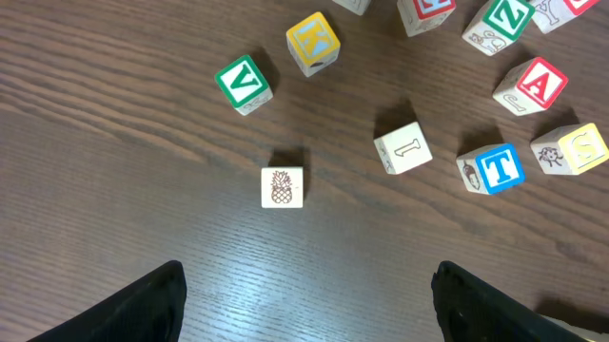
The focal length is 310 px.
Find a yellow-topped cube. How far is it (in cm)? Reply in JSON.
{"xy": [314, 44], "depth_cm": 22.4}
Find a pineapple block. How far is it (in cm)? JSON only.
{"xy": [282, 189], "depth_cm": 22.6}
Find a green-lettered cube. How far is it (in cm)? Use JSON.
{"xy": [242, 82], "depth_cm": 22.5}
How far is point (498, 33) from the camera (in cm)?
22.6
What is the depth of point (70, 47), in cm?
25.7
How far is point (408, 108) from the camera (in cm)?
25.6
